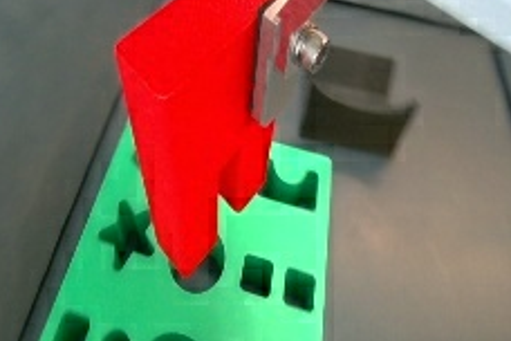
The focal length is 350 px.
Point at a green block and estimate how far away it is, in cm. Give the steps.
Location: (119, 319)
Edges: (68, 273), (324, 296)
Size in the image = sqrt((324 - 68)**2 + (296 - 273)**2) = 257 px
True size ~ 23.0 cm
Distance from the camera = focal length * true size / size in the image = 350 * 23.0 / 257 = 31.3 cm
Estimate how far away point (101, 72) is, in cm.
46.0
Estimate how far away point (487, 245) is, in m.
0.389
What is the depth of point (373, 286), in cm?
36.6
